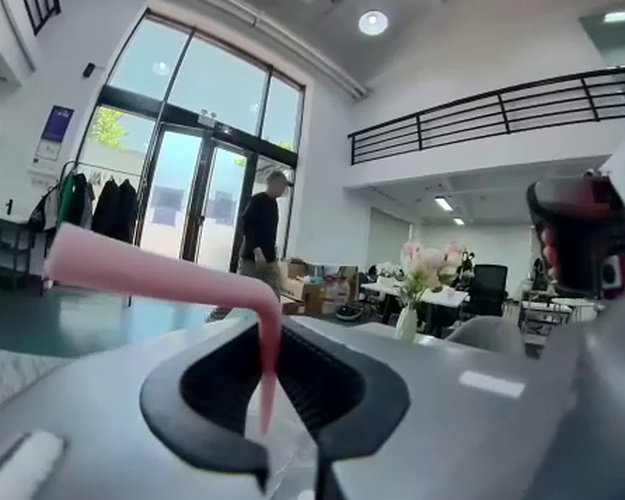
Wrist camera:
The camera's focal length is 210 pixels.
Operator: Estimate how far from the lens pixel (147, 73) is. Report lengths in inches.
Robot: 69.8 inches
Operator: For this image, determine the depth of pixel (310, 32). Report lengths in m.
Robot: 3.145 metres
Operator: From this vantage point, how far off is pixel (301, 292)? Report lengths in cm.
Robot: 318.4 centimetres
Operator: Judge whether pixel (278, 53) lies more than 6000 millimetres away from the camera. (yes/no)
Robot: no
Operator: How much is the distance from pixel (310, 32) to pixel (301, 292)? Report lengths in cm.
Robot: 521.7 centimetres
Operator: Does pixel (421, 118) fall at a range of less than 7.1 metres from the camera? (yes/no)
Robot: yes
